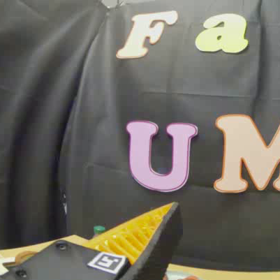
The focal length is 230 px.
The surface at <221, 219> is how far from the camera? 74.6 cm
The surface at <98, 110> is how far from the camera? 107.2 cm
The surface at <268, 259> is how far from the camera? 64.6 cm
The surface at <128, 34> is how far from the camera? 112.1 cm
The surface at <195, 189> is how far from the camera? 80.2 cm
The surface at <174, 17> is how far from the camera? 101.1 cm
